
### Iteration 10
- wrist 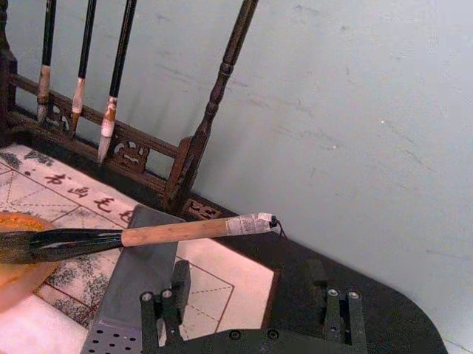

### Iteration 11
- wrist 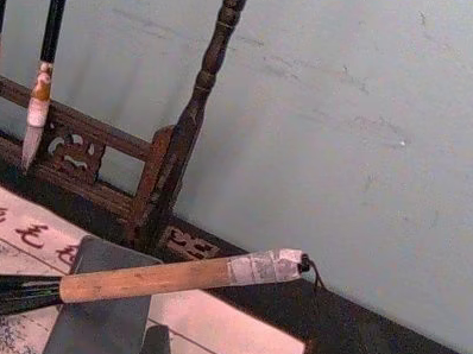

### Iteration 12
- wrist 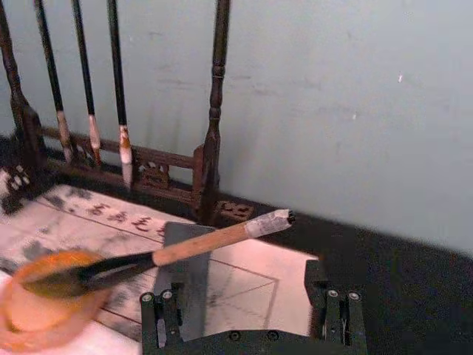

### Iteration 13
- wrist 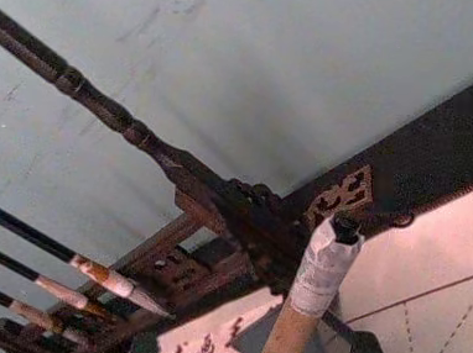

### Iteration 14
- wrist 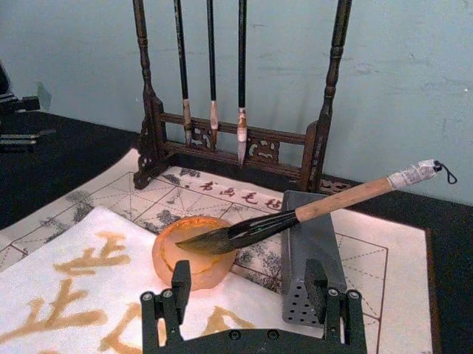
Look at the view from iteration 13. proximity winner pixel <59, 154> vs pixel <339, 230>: pixel <339, 230>
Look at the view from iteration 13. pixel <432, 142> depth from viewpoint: 32.8 centimetres
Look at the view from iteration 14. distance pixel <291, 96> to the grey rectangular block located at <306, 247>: 27.8 centimetres
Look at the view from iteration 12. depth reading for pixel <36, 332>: 23.2 centimetres
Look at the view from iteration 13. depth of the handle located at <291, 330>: 16.2 centimetres
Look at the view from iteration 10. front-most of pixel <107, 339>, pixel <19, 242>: pixel <107, 339>
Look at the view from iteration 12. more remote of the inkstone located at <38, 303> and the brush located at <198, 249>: the inkstone
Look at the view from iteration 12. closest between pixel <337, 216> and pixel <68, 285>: pixel <68, 285>
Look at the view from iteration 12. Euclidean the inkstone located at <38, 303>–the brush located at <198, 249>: 16.3 centimetres
